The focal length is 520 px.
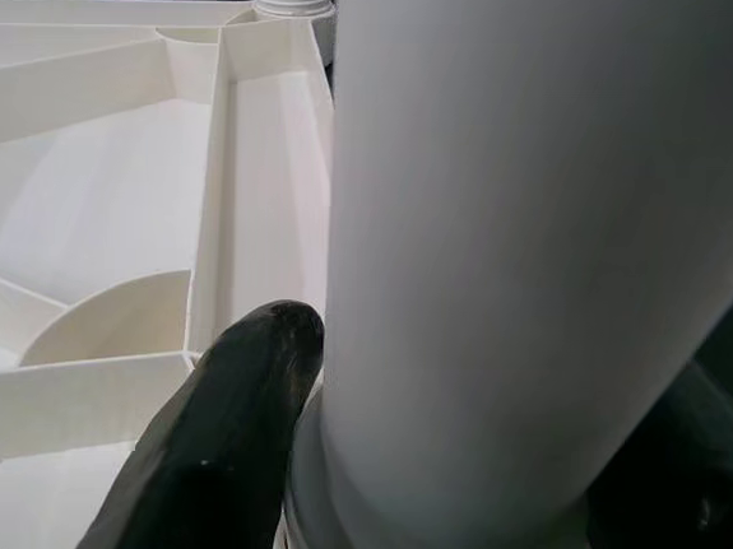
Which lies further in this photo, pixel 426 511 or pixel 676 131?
pixel 426 511

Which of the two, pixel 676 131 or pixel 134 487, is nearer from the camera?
pixel 676 131

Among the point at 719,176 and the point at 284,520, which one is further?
the point at 284,520

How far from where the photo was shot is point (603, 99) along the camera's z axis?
0.037 m

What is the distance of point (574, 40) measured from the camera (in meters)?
0.035

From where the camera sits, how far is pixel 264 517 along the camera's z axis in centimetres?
6.4

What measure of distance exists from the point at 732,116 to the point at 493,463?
0.038 m

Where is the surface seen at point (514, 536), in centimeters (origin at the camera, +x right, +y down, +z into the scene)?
(1.7, 3.1, 6.0)

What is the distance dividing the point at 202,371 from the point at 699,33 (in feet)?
0.205

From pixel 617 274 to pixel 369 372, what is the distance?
0.084 ft

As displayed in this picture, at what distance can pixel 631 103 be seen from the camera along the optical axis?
37mm

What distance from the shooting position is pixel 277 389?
6.7cm

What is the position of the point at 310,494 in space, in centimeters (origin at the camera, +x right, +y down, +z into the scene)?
(-0.7, 2.9, 6.9)

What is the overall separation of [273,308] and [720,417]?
0.061 m

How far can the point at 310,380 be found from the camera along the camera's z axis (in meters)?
0.083

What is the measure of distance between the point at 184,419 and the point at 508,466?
3.7 centimetres

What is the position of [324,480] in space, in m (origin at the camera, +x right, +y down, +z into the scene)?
(-0.006, 0.027, 0.068)

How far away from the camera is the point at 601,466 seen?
6.1cm

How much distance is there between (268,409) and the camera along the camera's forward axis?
6.5 cm

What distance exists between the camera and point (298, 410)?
7.6 centimetres
